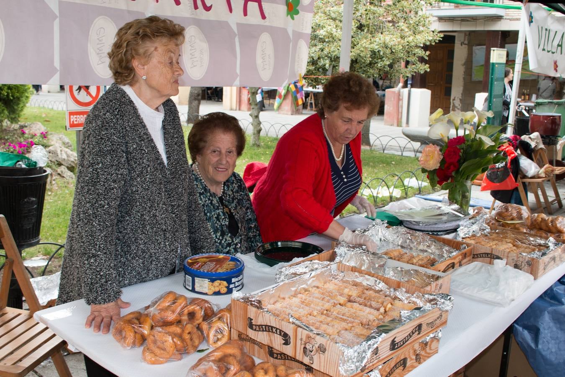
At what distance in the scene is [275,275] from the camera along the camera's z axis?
1984 mm

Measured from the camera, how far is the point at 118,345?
1.43 metres

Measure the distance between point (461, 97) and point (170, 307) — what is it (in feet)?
60.1

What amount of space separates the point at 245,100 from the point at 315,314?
1855 cm

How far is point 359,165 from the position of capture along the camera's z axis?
2.98m

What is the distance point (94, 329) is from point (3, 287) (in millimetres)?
1064

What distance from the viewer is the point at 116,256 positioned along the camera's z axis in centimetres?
175

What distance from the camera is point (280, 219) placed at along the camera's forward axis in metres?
2.74

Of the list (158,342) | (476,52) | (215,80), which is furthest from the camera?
(476,52)

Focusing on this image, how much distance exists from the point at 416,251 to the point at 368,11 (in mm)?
8654

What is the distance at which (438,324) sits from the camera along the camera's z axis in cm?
144

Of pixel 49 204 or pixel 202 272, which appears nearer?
pixel 202 272

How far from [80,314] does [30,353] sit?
57cm

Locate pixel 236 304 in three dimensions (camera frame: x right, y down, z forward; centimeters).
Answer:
(-13, 32, 137)

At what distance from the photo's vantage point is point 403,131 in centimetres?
1177

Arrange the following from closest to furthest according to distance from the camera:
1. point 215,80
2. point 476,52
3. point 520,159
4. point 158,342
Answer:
1. point 158,342
2. point 215,80
3. point 520,159
4. point 476,52

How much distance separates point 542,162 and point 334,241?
195 inches

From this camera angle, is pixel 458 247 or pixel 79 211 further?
pixel 458 247

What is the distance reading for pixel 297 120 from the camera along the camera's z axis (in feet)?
53.0

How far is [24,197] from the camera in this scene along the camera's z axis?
9.71 feet

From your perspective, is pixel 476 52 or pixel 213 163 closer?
pixel 213 163

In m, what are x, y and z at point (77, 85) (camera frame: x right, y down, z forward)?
(-0.99, -0.50, 2.43)

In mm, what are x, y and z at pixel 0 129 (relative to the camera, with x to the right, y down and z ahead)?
(-4082, -858, 7289)
